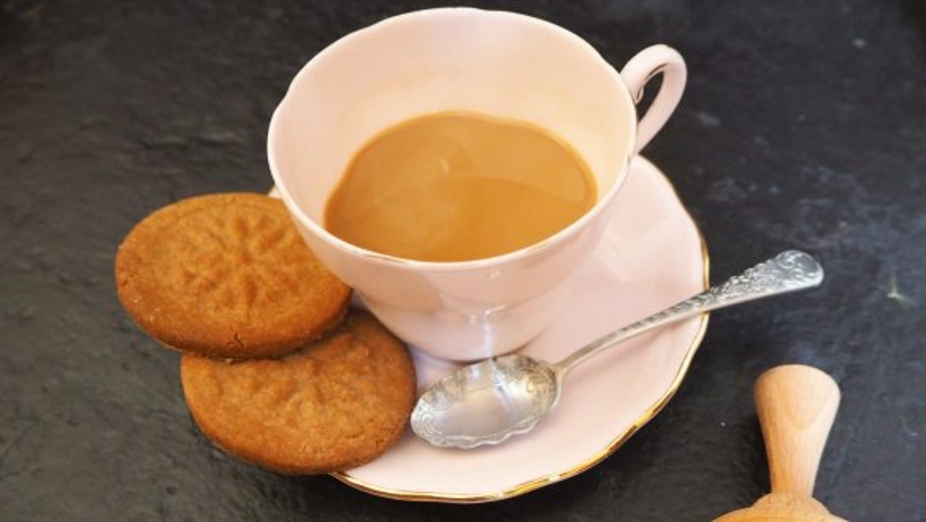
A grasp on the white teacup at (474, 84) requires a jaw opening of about 9.3 cm.
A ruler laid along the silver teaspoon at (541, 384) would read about 11.7 cm.
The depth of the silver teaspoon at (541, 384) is 37.6 cm.
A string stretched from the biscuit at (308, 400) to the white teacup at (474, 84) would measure 10.7 cm.
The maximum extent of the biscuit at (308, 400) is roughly 5.9 cm.
